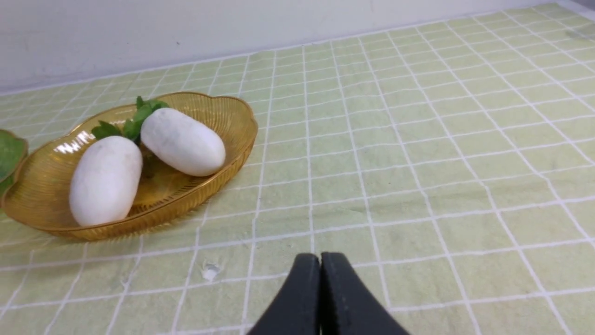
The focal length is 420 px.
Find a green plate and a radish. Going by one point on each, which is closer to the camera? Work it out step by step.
Green plate: pixel (13, 144), depth ≈ 49.4 cm
Radish: pixel (180, 140), depth ≈ 40.8 cm
Compare the depths: 40.8 < 49.4
Closer to the camera: radish
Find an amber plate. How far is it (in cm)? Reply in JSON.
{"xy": [215, 108], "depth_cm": 49.8}
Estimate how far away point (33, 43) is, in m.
0.740
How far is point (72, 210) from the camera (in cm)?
36.6
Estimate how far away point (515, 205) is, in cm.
32.7
